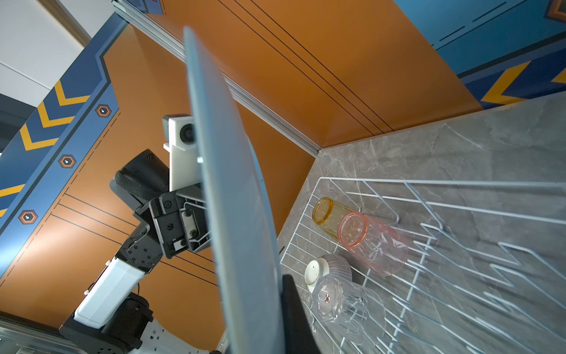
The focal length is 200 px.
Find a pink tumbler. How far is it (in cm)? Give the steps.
Position in the image: (372, 241)
Opposite edges: (359, 260), (386, 224)
Size in pixels = √((386 - 359)² + (260 - 224)²) = 45 px
Physical size ≈ 7.3 cm
Depth = focal length · physical size / size in pixels = 200 · 7.3 / 45 = 32.4 cm
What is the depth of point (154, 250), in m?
0.293
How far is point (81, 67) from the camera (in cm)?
68.9
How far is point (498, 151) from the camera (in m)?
0.318
